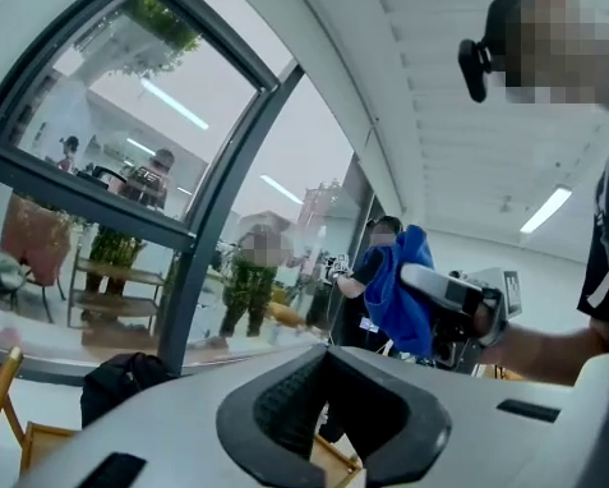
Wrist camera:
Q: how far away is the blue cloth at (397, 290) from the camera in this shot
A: Somewhere near 179 mm.
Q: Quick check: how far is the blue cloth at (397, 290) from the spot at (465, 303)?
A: They're about 76 mm apart.
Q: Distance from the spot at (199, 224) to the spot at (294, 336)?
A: 1322 mm
